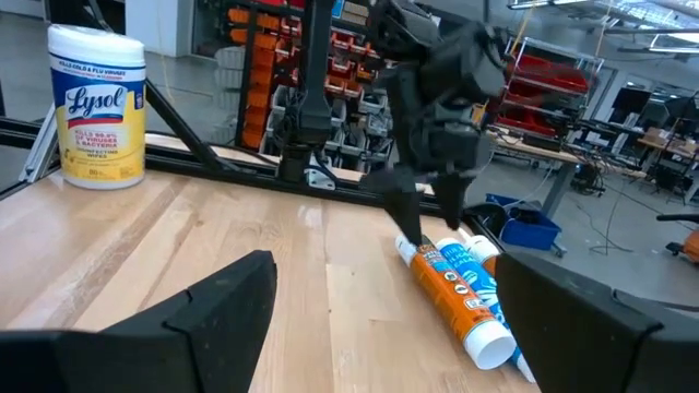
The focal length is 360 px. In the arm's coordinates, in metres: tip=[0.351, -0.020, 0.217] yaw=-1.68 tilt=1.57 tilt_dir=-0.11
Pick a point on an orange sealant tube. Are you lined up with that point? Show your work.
Orange sealant tube: at (486, 338)
Where the gripper would land if lowered straight down: below the image
Error right in the image ≈ 0.169 m
Error up in the image ≈ 0.192 m
Image right, in the arm's axes = (cos(yaw), sin(yaw)) = (cos(-1.68), sin(-1.68)) = (-0.109, -0.994)
Image up, in the arm's axes = (-sin(yaw), cos(yaw)) = (0.994, -0.109)
Move = error right × image right + error up × image up = 0.169 × (-0.109, -0.994) + 0.192 × (0.994, -0.109) = (0.172, -0.189) m
New position = tip + move = (0.351, -0.020) + (0.172, -0.189) = (0.523, -0.209) m
Distance to move = √(0.172² + (-0.189)²) = 0.256 m
Lined up (within 0.02 m)? 0.256 ≥ 0.02, so no
